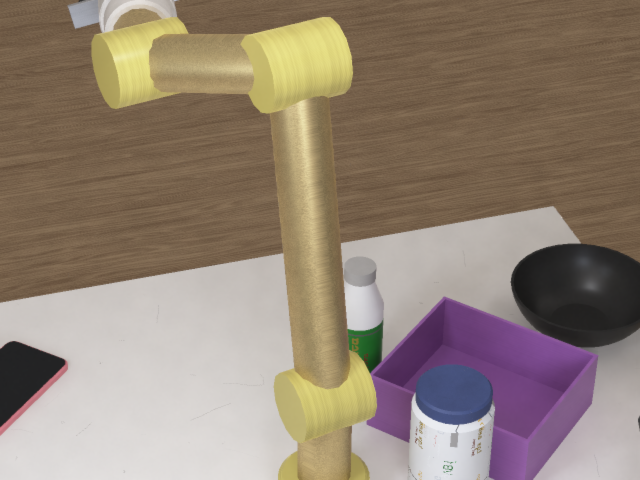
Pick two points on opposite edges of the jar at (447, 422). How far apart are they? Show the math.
Real size ≈ 7.0 cm
Edges: (411, 420), (492, 425)
Size in the image = √((492 - 411)² + (425 - 420)²) = 81 px
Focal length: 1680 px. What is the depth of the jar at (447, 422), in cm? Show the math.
Depth = focal length · real size / size in the image = 1680 · 7.0 / 81 = 145.2 cm
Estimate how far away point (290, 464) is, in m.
1.508
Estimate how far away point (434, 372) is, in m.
1.470
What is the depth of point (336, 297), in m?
1.387
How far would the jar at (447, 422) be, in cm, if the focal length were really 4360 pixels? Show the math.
Depth = focal length · real size / size in the image = 4360 · 7.0 / 81 = 376.8 cm
